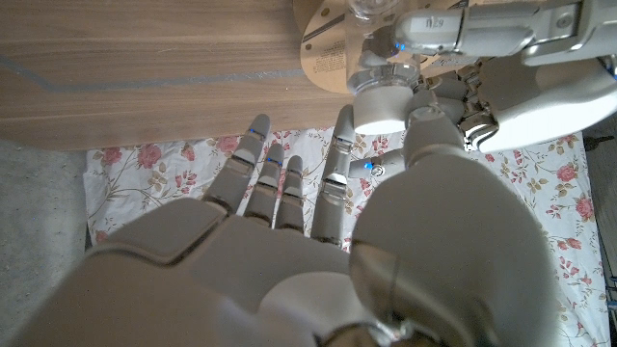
How long would a straight line from the surface at column 389, row 80 to the surface at column 317, row 122 be?
0.479 m.
How much distance lies between the surface at column 65, row 113 and the surface at column 318, row 167, point to point?
0.537 m.
Tell me the distance between the camera and the surface at column 131, row 142.
0.541 m.
How far is the surface at column 131, row 142 away from the surface at column 254, row 69?
0.413 m.
